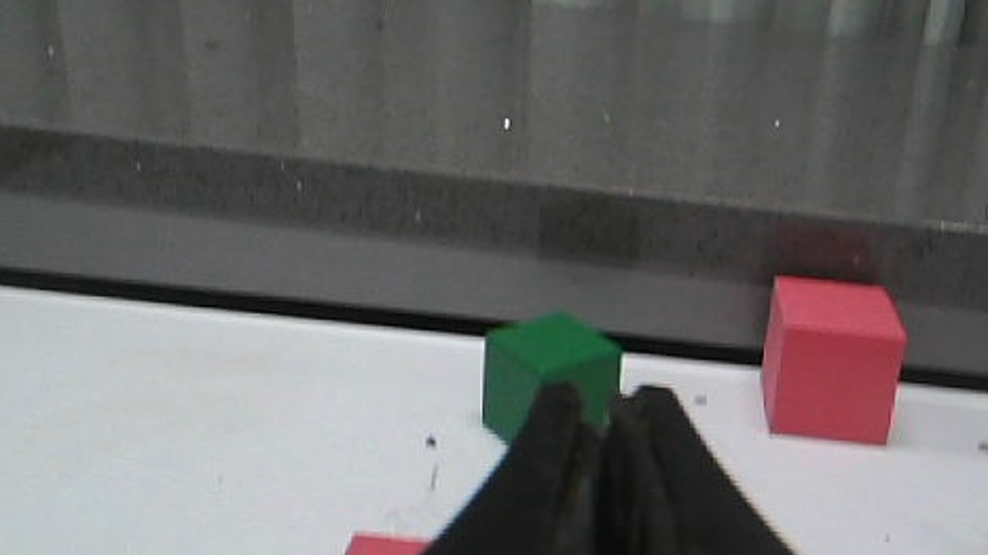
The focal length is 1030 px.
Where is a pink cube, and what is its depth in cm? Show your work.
Position in the image: (834, 335)
Edges: (824, 438), (842, 282)
Size in pixels = sqrt((842 - 824)^2 + (438 - 282)^2) = 157 px
True size: about 8.4 cm
Distance = focal length * true size / size in pixels = 1030 * 8.4 / 157 = 55.1 cm
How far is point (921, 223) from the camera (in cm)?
56.1
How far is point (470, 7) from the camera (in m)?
1.091
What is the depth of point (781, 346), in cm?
51.4
